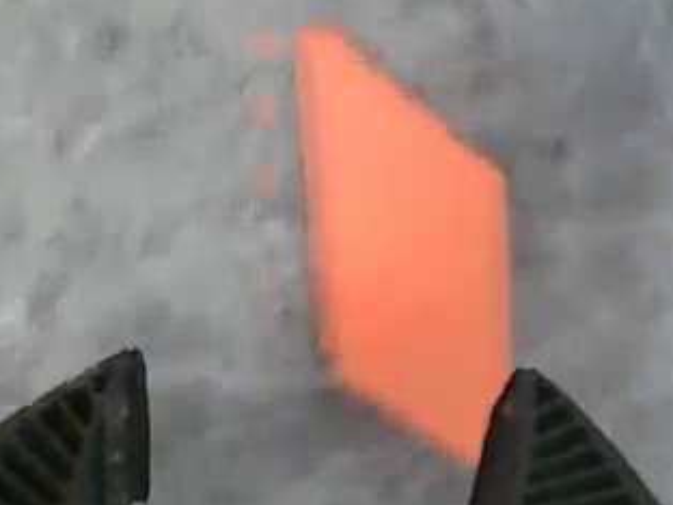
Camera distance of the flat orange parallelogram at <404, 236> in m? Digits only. 0.144
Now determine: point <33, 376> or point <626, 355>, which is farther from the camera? point <626, 355>
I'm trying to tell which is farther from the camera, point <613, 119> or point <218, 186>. point <613, 119>
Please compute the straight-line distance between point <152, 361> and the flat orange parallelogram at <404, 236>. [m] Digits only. 0.041
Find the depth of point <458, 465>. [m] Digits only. 0.166
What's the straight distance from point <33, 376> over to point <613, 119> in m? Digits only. 0.097
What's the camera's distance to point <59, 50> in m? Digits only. 0.122
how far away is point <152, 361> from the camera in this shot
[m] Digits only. 0.140
